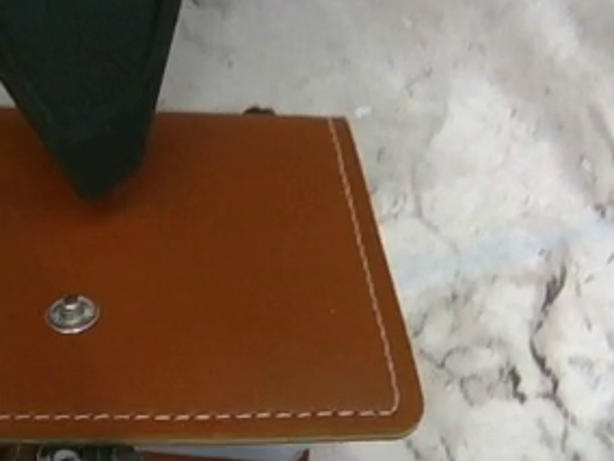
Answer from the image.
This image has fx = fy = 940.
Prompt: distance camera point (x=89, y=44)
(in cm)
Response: 14.7 centimeters.

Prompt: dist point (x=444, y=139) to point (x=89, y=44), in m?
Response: 0.088 meters.

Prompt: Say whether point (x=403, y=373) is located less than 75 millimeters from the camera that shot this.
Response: Nope.

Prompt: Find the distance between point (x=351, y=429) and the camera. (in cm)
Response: 13.9 centimeters.

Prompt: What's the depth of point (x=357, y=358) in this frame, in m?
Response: 0.147 meters.

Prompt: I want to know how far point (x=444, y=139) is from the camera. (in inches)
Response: 8.2 inches.

